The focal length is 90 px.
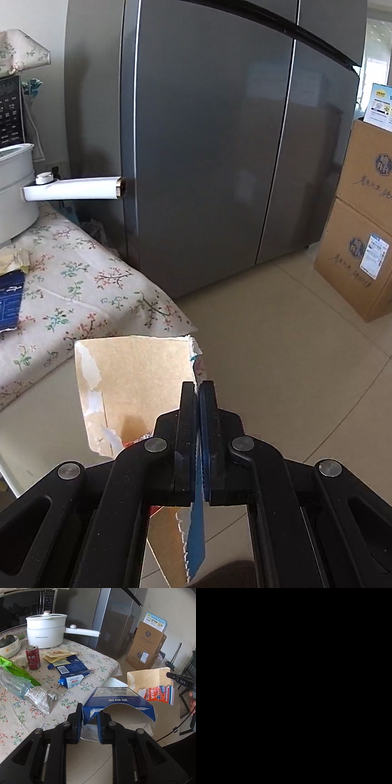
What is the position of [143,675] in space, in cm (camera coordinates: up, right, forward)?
(3.9, 17.4, 32.0)

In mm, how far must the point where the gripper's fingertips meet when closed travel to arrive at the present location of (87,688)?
164

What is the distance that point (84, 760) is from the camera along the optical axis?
369 millimetres

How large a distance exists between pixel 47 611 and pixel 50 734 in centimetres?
53.5

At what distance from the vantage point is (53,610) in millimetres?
445

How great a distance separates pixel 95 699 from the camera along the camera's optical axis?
13.0cm

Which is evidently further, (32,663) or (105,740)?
(32,663)

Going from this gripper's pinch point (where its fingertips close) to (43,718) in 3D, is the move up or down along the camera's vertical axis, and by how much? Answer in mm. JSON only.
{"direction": "down", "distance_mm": 51}

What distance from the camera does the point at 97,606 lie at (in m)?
0.43

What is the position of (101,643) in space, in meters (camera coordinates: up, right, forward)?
(0.311, 0.031, 0.626)

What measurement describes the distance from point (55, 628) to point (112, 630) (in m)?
0.45

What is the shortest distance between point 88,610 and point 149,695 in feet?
2.04

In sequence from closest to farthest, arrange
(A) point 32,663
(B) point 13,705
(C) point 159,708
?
(B) point 13,705 < (A) point 32,663 < (C) point 159,708

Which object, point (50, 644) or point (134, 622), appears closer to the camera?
point (50, 644)

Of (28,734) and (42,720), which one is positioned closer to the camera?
(28,734)

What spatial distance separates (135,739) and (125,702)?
52mm

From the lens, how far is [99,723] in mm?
84

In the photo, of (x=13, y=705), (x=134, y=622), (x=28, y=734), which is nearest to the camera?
(x=28, y=734)

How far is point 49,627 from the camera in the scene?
0.32 metres

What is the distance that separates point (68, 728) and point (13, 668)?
0.581 ft

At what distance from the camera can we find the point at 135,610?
69.4cm

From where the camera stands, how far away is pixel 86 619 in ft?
1.72

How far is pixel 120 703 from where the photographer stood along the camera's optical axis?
0.11m

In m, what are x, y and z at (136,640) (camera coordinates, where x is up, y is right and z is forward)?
(0.556, 0.488, 0.989)

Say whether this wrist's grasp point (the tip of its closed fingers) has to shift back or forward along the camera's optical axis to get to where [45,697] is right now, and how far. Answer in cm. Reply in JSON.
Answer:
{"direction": "forward", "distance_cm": 6.4}

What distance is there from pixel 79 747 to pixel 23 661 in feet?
1.60

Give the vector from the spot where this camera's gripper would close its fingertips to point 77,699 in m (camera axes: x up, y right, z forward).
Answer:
(-0.008, -0.045, 0.123)
